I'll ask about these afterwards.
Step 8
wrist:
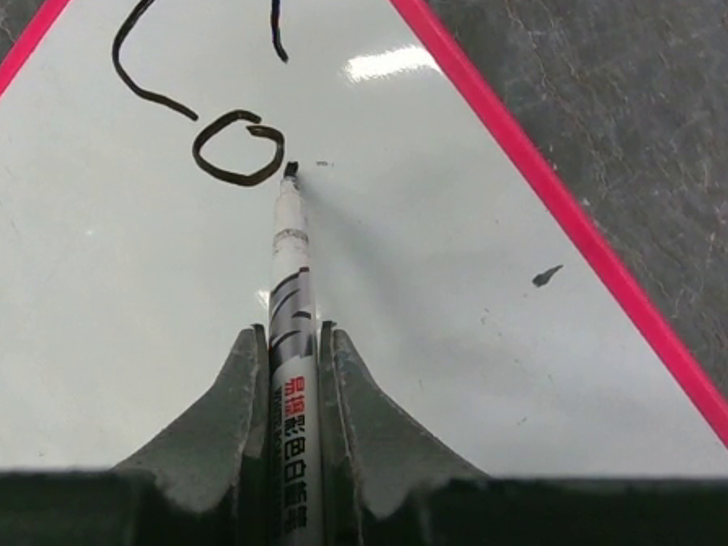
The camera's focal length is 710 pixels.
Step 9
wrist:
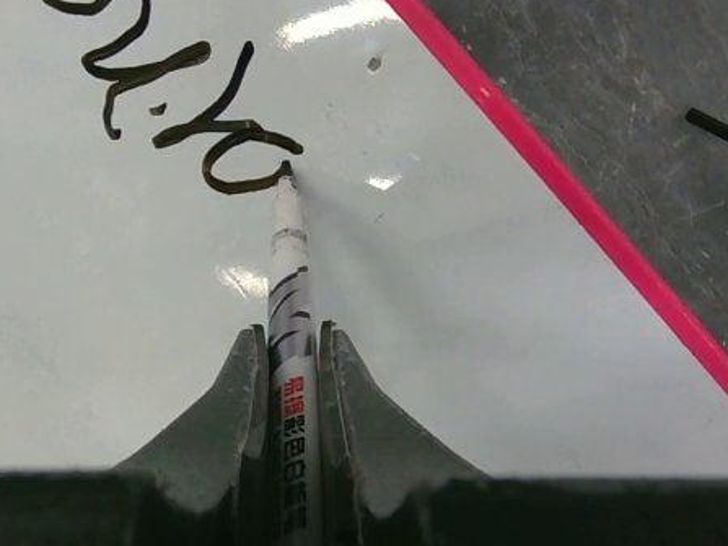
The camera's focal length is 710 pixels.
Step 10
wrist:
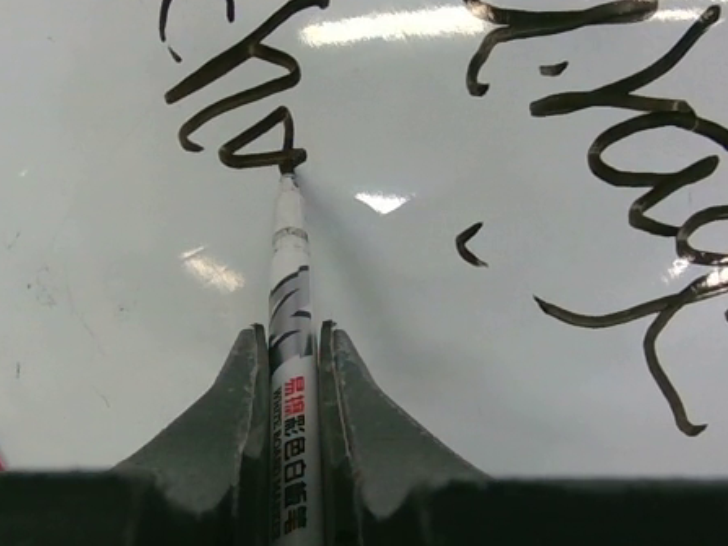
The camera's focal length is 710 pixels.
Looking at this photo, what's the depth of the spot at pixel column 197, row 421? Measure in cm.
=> 9.2 centimetres
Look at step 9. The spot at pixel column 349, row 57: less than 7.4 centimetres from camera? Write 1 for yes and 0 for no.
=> 0
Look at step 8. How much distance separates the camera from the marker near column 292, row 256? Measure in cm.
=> 15.5 centimetres
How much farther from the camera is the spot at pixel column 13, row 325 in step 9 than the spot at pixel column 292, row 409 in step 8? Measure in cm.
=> 13.9 centimetres
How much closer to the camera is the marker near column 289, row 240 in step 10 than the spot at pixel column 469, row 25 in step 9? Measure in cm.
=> 23.8 centimetres
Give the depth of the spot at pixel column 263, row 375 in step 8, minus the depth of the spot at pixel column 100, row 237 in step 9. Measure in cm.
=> -10.1 centimetres
